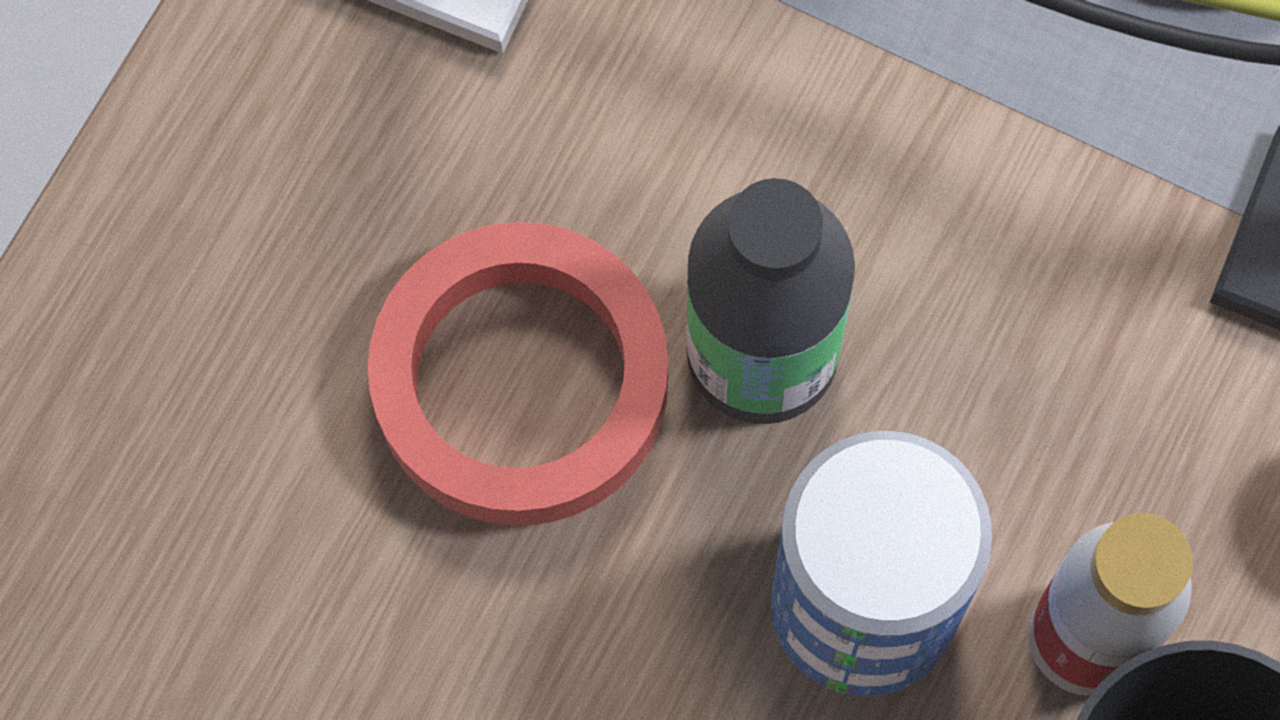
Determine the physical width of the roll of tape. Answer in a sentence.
The true width of the roll of tape is 106 millimetres.

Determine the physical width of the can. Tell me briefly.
The true width of the can is 64 millimetres.

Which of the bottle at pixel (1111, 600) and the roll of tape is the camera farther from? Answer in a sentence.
Between the bottle at pixel (1111, 600) and the roll of tape, the object deeper in the scene is the roll of tape.

